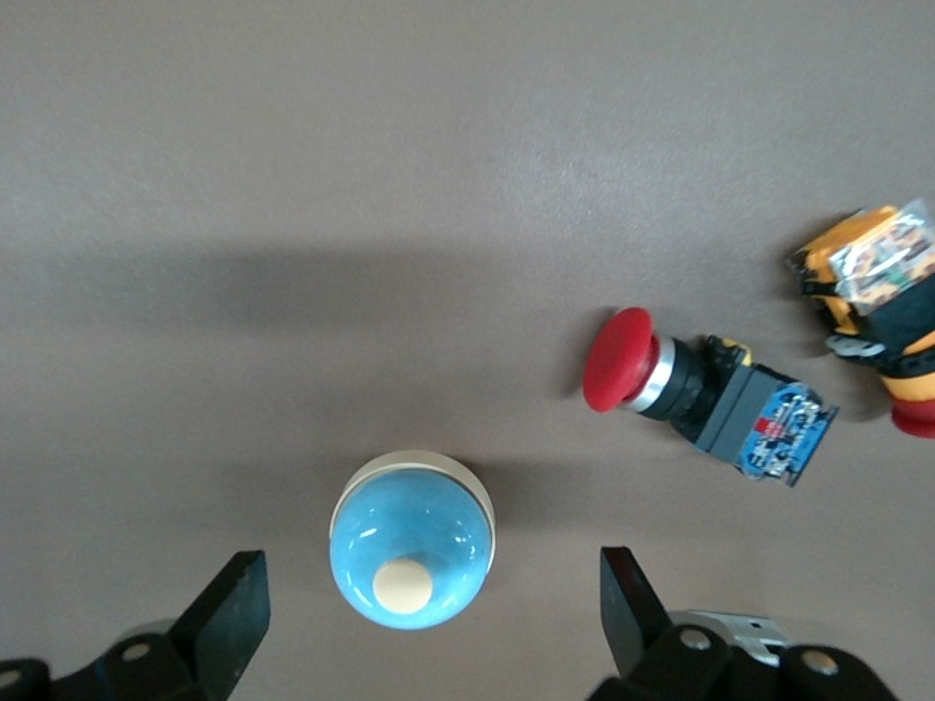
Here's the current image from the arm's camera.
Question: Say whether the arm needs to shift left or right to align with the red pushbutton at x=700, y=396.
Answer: Should be right.

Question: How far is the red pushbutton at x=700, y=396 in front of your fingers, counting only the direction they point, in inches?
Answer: Around 1.2 in forward.

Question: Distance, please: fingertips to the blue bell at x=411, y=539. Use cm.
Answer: The gap is 2.8 cm.

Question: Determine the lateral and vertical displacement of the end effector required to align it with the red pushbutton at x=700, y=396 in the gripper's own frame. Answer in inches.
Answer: The gripper should go 3.5 in right and 1.6 in up.

